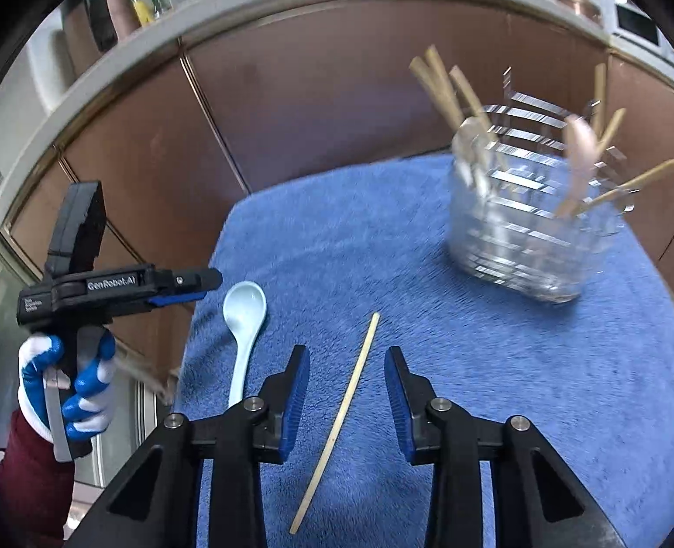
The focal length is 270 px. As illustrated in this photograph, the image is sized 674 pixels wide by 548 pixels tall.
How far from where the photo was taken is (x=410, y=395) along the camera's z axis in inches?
3.19

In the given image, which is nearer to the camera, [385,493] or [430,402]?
[430,402]

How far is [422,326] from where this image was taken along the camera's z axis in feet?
0.695

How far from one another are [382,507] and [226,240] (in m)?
0.357

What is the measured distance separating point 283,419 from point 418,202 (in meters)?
0.294

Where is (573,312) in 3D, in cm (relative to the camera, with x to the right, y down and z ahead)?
(21.7, 3.3, 17.5)

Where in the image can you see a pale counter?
(101, 87)

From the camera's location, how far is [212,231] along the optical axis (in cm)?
44.7

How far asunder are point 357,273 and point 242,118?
0.939 feet

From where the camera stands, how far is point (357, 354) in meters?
0.210

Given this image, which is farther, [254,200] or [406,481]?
[254,200]

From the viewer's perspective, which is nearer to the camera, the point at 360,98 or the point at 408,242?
the point at 408,242

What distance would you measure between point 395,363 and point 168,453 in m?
0.087

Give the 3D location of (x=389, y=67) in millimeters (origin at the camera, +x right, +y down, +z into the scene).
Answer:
(78, -328, 328)

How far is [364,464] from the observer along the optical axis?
0.154 meters

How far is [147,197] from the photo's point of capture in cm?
35.2

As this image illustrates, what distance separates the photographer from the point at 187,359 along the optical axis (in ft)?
0.809

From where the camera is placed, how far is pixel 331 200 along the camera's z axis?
0.350 m
